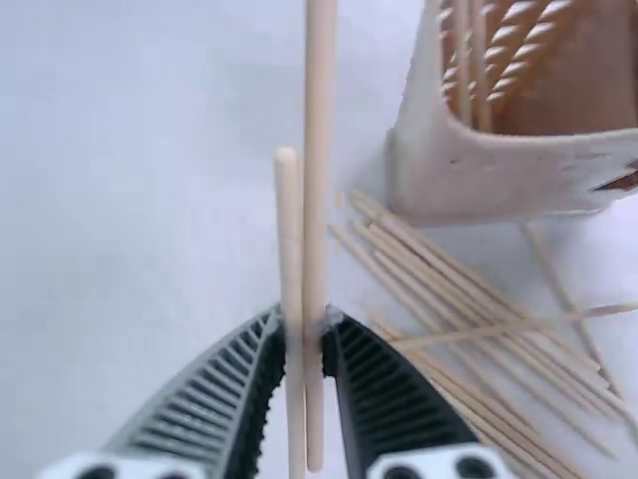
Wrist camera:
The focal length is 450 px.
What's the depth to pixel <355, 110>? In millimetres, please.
282
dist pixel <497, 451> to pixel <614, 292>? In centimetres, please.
11.7
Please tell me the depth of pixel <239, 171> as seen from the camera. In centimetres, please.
28.5
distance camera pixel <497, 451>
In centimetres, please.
27.1
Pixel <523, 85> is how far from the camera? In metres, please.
0.239
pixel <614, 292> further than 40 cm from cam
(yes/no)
No.
